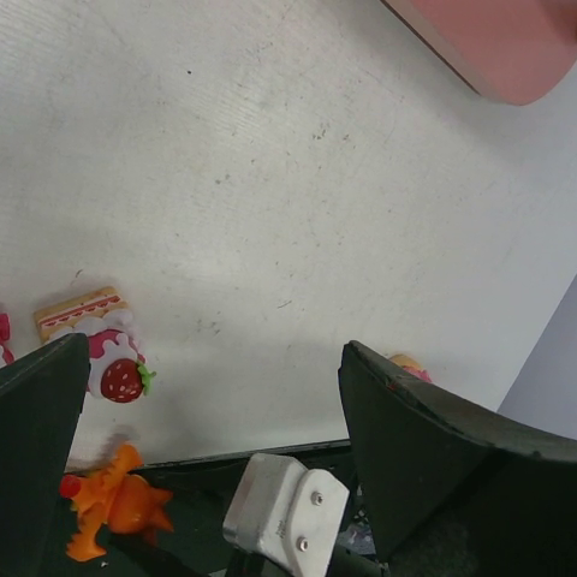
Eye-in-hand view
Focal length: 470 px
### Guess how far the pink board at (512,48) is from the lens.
about 0.342 m

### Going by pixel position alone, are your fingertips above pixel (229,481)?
yes

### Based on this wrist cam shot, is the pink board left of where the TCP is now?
no

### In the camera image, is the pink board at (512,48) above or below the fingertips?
above

